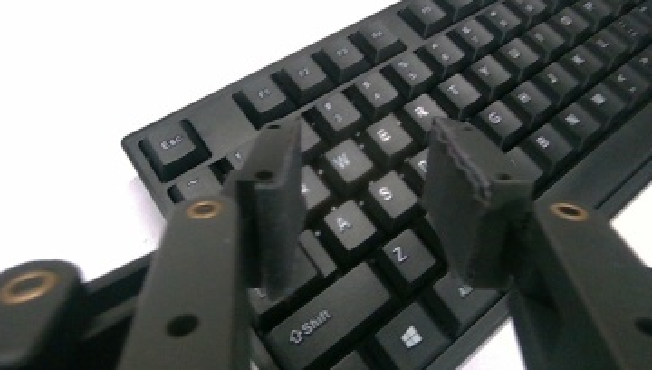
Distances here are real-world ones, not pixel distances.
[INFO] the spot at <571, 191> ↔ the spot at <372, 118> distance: 0.079 metres
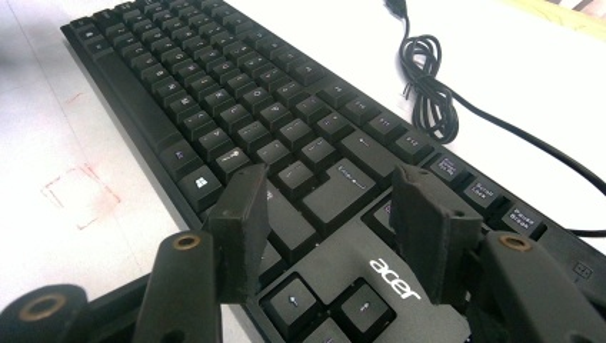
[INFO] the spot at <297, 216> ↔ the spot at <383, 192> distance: 0.043 metres
